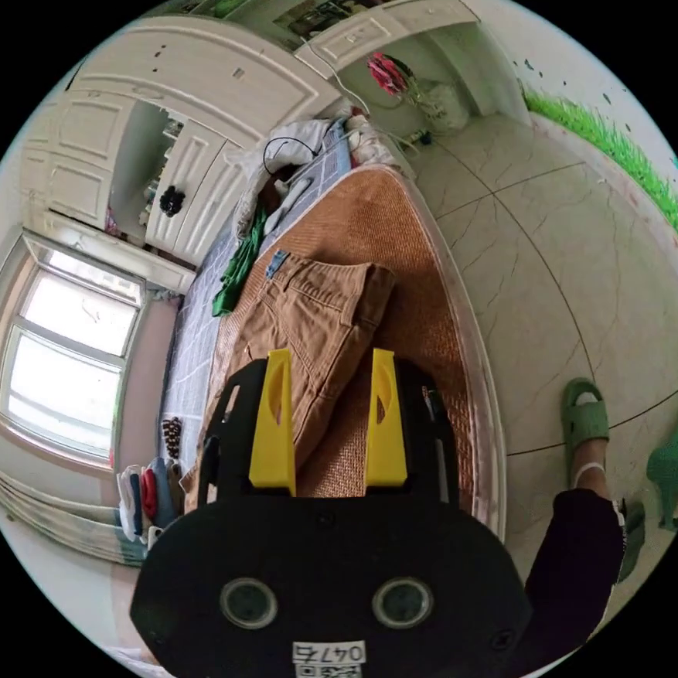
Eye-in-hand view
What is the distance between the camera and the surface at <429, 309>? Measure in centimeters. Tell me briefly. Relative to the camera, the surface at <429, 309> sits at a depth of 19.2cm.
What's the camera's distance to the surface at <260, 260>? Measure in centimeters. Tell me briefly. Measured from the camera, the surface at <260, 260> is 58.0cm away.
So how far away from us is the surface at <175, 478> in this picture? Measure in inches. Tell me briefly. From the viewpoint of this photo, the surface at <175, 478> is 24.7in away.
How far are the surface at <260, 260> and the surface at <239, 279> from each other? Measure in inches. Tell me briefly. The direct distance between the surface at <260, 260> and the surface at <239, 279> works out to 3.7in.
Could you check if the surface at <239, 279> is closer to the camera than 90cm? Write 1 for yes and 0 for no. 1
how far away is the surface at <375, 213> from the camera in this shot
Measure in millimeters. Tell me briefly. The z-distance from the camera to the surface at <375, 213> is 294mm.
